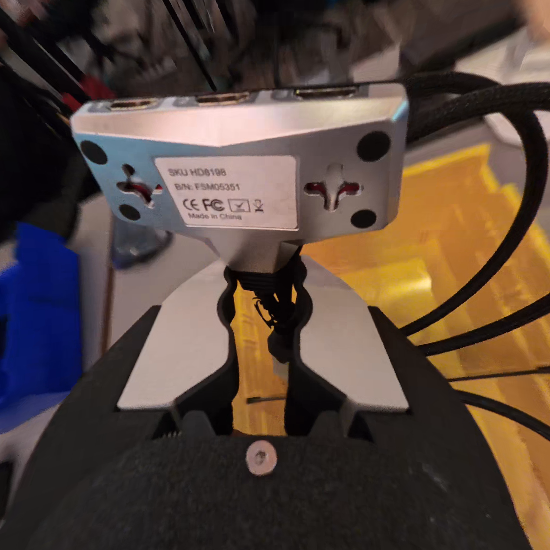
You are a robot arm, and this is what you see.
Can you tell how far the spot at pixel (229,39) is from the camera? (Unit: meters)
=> Its depth is about 1.811 m.
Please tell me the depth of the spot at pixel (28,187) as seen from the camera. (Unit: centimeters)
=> It's roughly 64.4 cm from the lens.
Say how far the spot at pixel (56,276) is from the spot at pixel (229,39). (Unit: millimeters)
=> Roughly 2157 mm.
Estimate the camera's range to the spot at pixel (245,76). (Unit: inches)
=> Close to 62.9 in.
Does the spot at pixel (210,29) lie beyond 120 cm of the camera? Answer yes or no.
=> yes
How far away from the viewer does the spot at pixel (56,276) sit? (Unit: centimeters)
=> Depth: 41.7 cm.
